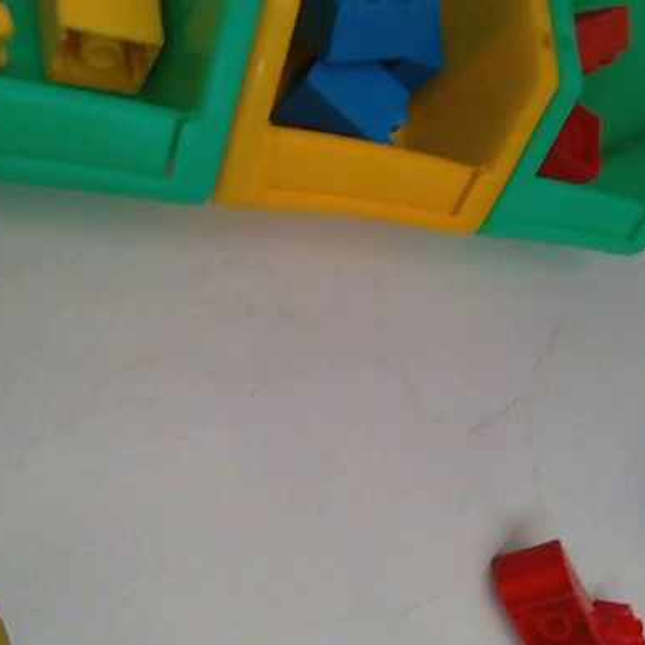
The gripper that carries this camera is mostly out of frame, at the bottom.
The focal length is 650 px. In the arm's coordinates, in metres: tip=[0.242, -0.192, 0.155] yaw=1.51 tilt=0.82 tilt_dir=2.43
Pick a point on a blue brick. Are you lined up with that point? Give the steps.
Blue brick: pixel (356, 100)
Where the gripper would land, going straight down: (95, 568)
Gap right in the image ≈ 0.078 m
Gap up in the image ≈ 0.170 m
Image right, in the arm's axes = (cos(yaw), sin(yaw)) = (cos(1.51), sin(1.51)) = (0.061, 0.998)
Image up, in the arm's axes = (-sin(yaw), cos(yaw)) = (-0.998, 0.061)
Move = gap right × image right + gap up × image up = 0.078 × (0.061, 0.998) + 0.170 × (-0.998, 0.061) = (-0.165, 0.088) m
New position = tip + move = (0.242, -0.192) + (-0.165, 0.088) = (0.077, -0.104) m
Distance to move = √((-0.165)² + 0.088²) = 0.187 m
Lined up (within 0.02 m)? 0.187 ≥ 0.02, so no
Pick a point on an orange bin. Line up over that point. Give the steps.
Orange bin: pixel (447, 166)
Where the gripper would land, going straight down: (95, 568)
Gap right in the image ≈ 0.112 m
Gap up in the image ≈ 0.147 m
Image right, in the arm's axes = (cos(yaw), sin(yaw)) = (cos(1.51), sin(1.51)) = (0.061, 0.998)
Image up, in the arm's axes = (-sin(yaw), cos(yaw)) = (-0.998, 0.061)
Move = gap right × image right + gap up × image up = 0.112 × (0.061, 0.998) + 0.147 × (-0.998, 0.061) = (-0.140, 0.121) m
New position = tip + move = (0.242, -0.192) + (-0.140, 0.121) = (0.102, -0.071) m
Distance to move = √((-0.140)² + 0.121²) = 0.185 m
Lined up already (within 0.02 m)? 0.185 ≥ 0.02, so no
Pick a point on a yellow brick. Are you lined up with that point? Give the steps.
Yellow brick: pixel (101, 45)
Where the gripper would land, going straight down: (95, 568)
Gap right in the image ≈ -0.013 m
Gap up in the image ≈ 0.164 m
Image right, in the arm's axes = (cos(yaw), sin(yaw)) = (cos(1.51), sin(1.51)) = (0.061, 0.998)
Image up, in the arm's axes = (-sin(yaw), cos(yaw)) = (-0.998, 0.061)
Move = gap right × image right + gap up × image up = -0.013 × (0.061, 0.998) + 0.164 × (-0.998, 0.061) = (-0.164, -0.003) m
New position = tip + move = (0.242, -0.192) + (-0.164, -0.003) = (0.078, -0.195) m
Distance to move = √((-0.164)² + (-0.003)²) = 0.164 m
Lined up (within 0.02 m)? 0.164 ≥ 0.02, so no
